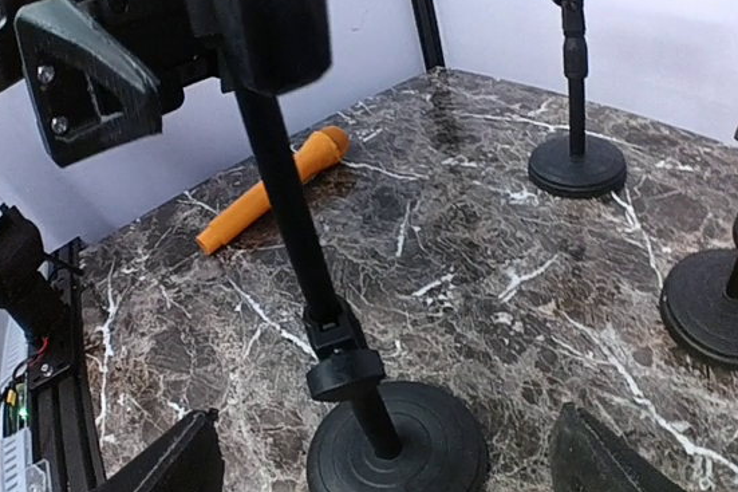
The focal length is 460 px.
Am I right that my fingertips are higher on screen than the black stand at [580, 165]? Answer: no
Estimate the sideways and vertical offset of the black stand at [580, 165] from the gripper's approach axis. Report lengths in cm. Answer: right: 20.0 and down: 6.6
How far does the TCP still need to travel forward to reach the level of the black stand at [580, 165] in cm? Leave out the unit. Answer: 35.8
